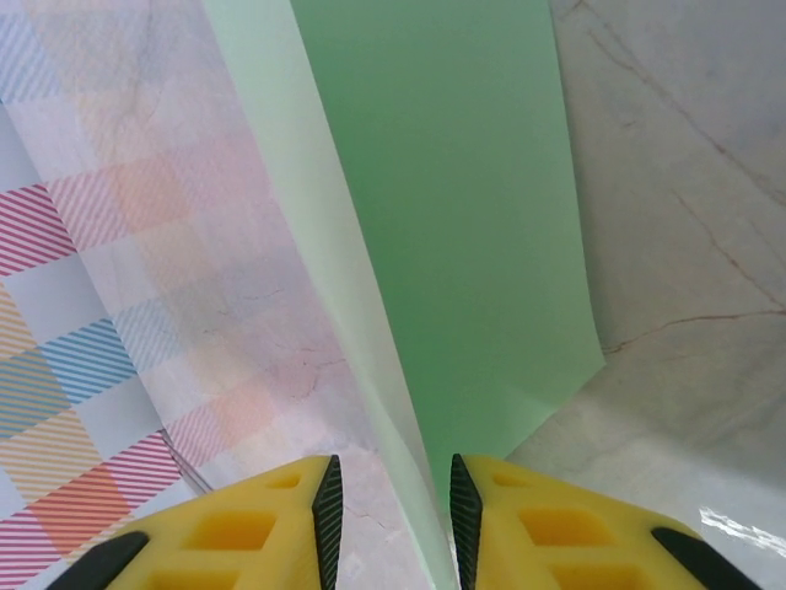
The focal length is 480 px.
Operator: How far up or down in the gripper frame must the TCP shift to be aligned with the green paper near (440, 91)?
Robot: up by 68 millimetres
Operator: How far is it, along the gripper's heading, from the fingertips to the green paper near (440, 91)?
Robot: around 14 millimetres
